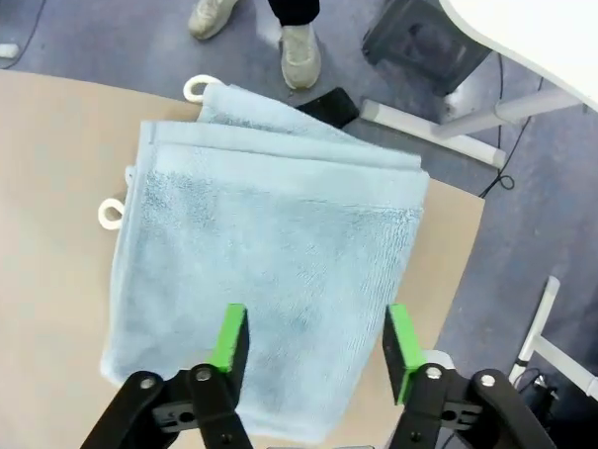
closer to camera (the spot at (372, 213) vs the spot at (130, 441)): The spot at (130, 441)
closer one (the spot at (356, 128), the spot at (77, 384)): The spot at (77, 384)
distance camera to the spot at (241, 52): 42.0 in
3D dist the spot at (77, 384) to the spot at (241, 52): 42.1 in
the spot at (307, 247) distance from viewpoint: 8.4 in
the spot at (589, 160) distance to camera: 42.7 in
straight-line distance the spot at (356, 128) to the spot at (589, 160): 39.0 in
